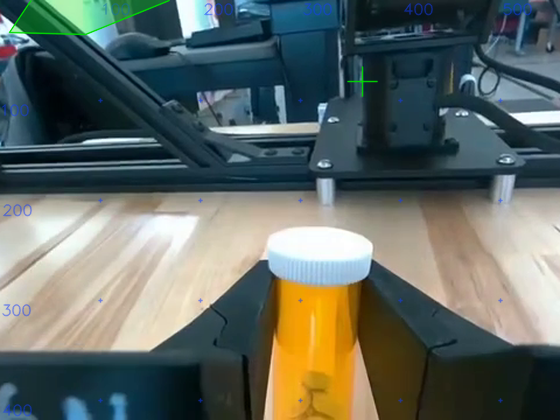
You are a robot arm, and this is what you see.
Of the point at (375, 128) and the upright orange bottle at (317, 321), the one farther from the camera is the point at (375, 128).
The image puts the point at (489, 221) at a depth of 23.5 centimetres.
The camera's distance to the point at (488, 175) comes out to 23.6 centimetres.
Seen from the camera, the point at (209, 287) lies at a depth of 20.9 centimetres.
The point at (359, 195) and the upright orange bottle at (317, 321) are 20.0 centimetres apart.
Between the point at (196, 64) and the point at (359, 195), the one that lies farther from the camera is the point at (196, 64).
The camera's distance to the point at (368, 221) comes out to 25.0 centimetres.
